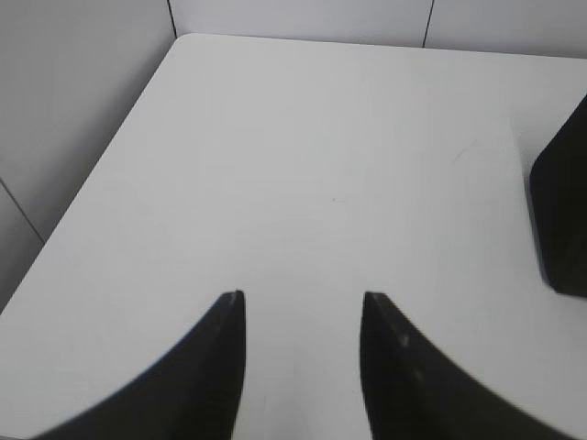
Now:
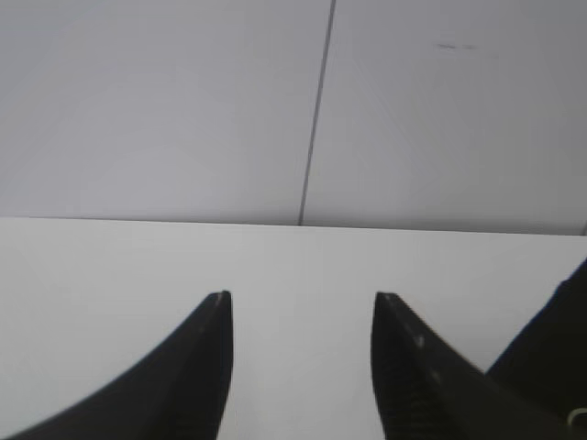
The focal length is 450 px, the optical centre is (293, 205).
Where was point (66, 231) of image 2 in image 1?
[225, 55]
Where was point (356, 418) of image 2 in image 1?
[438, 171]
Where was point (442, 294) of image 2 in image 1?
[519, 104]
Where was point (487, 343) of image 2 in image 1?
[549, 135]
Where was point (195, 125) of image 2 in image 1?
out of view
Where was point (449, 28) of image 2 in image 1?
out of view
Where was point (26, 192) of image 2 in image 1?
[193, 26]
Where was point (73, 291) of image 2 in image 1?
[240, 92]
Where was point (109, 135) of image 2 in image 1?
out of view
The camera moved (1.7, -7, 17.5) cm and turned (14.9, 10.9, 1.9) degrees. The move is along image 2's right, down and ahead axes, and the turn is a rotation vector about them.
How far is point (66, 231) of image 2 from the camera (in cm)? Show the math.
In image 1: (225, 55)
Lens distortion: small
Corrected for the turn = (225, 55) rotated by (-14.9, -10.9, -1.9) degrees = (136, 177)
Parallax in x = 136 - 66 = 70 px
Pixels from centre = 136 - 293 = -157 px
Depth = (focal length × move right - pixels from centre × move ahead) / parallax = (450 × 1.7 - (-157) × 17.5) / 70 = (765 - (-2747.5)) / 70 = 3512.5 / 70 = 50.2 cm
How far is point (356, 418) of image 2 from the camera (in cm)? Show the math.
In image 1: (438, 171)
Lens distortion: small
Corrected for the turn = (438, 171) rotated by (-14.9, -10.9, -1.9) degrees = (350, 285)
Parallax in y = 285 - 418 = -133 px
Pixels from centre = 285 - 205 = 80 px
Depth = (focal length × move down - pixels from centre × move ahead) / parallax = (450 × (-7) - 80 × 17.5) / (-133) = (-3150 - 1400) / (-133) = -4550 / (-133) = 34.2 cm
